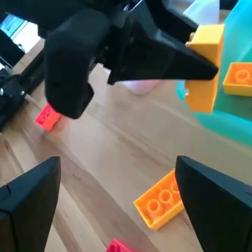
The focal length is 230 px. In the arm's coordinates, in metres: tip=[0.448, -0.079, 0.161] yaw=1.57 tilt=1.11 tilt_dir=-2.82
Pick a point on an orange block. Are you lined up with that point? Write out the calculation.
Orange block: at (161, 202)
Where the gripper would land, going straight down: (203, 233)
Offset right in the picture ~ -0.029 m
Offset up in the picture ~ 0.030 m
Picture right, in the arm's axes = (cos(yaw), sin(yaw)) = (cos(1.57), sin(1.57)) = (0.001, 1.000)
Picture up, in the arm's axes = (-sin(yaw), cos(yaw)) = (-1.000, 0.001)
Move = offset right * picture right + offset up * picture up = -0.029 * (0.001, 1.000) + 0.030 * (-1.000, 0.001) = (-0.030, -0.029) m
New position = tip + move = (0.448, -0.079) + (-0.030, -0.029) = (0.418, -0.108) m
Distance to move = sqrt((-0.030)**2 + (-0.029)**2) = 0.042 m
Lined up (within 0.02 m)? 0.042 >= 0.02, so no
